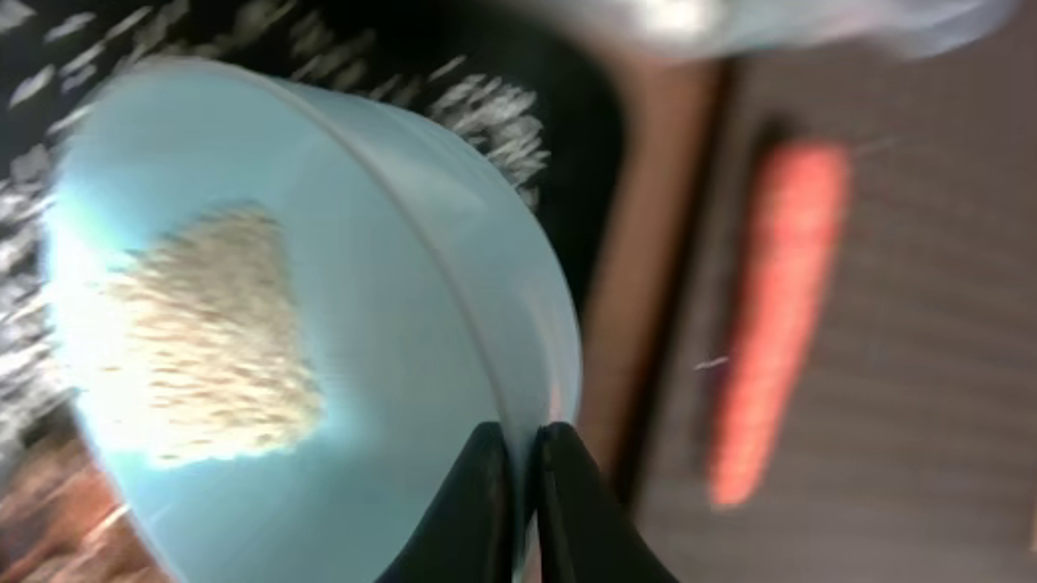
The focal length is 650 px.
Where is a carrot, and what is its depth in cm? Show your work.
Position in the image: (781, 325)
Edges: (713, 505), (815, 139)
Apparent size = sqrt((815 - 713)**2 + (505 - 139)**2) = 380 px
True size ~ 14.4 cm
Distance from the camera = focal length * true size / apparent size = 650 * 14.4 / 380 = 24.6 cm
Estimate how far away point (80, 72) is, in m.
0.164
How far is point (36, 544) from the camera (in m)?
0.165
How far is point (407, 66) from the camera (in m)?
0.197
